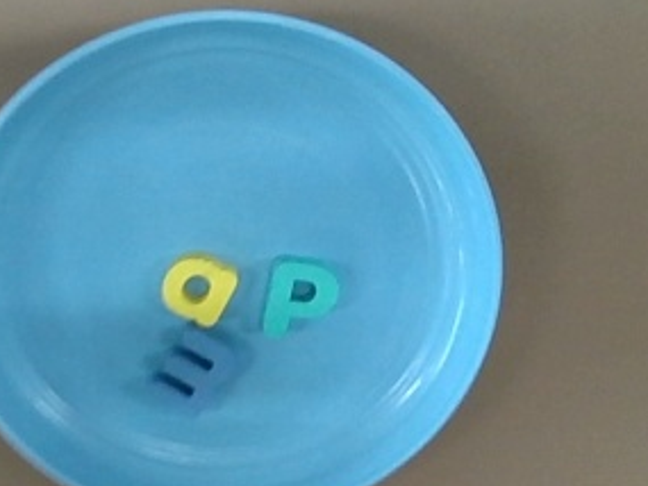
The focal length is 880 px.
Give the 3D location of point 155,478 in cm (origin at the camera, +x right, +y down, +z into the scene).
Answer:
(-6.8, 9.5, 34.3)

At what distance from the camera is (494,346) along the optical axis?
36.2 centimetres

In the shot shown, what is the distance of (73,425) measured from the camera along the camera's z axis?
0.332 m

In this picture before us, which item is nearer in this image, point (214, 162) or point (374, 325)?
point (214, 162)

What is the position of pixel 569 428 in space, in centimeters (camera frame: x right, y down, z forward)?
(10.2, 7.8, 38.0)

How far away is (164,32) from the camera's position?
0.929 feet

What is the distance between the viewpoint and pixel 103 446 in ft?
1.106

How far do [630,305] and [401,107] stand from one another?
0.131m

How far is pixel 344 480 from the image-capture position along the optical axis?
347 millimetres

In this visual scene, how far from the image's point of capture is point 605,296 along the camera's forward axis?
1.184 ft

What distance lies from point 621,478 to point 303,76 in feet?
0.740

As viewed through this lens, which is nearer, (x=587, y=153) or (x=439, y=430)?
(x=587, y=153)

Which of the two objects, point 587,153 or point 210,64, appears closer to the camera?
point 210,64

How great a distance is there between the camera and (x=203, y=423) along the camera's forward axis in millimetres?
347

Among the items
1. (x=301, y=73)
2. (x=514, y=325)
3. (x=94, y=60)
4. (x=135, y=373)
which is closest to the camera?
(x=94, y=60)

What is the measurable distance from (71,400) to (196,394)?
0.049 m

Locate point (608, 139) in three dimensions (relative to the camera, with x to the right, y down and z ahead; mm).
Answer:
(101, -36, 339)

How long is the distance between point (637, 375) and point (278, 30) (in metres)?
0.206

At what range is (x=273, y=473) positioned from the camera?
351 mm

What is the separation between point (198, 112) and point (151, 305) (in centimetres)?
7.5

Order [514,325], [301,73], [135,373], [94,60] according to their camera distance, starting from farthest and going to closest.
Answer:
[514,325] → [135,373] → [301,73] → [94,60]

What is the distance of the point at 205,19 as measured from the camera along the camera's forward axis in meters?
0.281

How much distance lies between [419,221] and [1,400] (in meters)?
0.168
